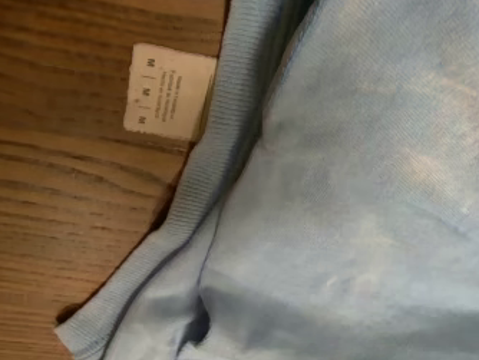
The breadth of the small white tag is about 0.9 inches.
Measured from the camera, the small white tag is 5.4 inches away.
